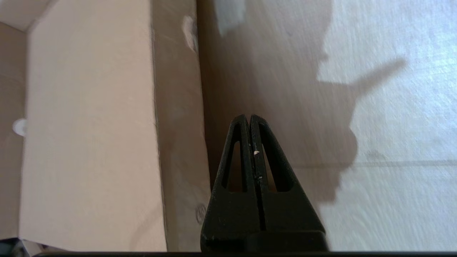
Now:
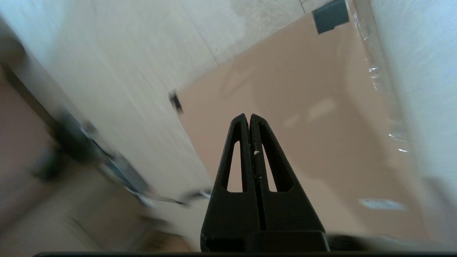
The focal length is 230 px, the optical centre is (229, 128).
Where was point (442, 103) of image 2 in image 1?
out of view
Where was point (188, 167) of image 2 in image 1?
out of view
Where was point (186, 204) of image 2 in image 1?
out of view
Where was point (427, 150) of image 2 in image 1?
out of view
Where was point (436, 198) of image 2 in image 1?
out of view
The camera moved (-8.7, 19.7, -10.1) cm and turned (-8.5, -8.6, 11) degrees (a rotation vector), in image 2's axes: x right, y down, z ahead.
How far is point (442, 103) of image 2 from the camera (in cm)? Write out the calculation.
Match in image 1: out of view, so can't triangulate
Depth by eye ≈ 32.8 cm
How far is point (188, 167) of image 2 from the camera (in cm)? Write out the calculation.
Match in image 1: out of view, so can't triangulate
Depth by eye ≈ 77.8 cm
